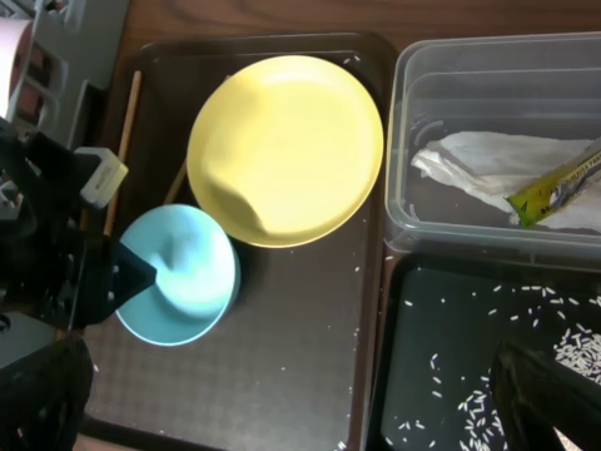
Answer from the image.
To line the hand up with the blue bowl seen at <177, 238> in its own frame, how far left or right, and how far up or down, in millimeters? 107 mm to the left, 105 mm down
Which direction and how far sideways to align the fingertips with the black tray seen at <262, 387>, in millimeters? 22 mm to the left
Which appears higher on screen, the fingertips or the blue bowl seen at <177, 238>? The blue bowl seen at <177, 238>
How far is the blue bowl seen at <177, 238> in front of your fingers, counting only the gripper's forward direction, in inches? Around 11.0 in
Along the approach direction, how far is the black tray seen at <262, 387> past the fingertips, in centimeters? Around 19.2 cm
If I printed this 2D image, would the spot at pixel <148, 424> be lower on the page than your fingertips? Yes
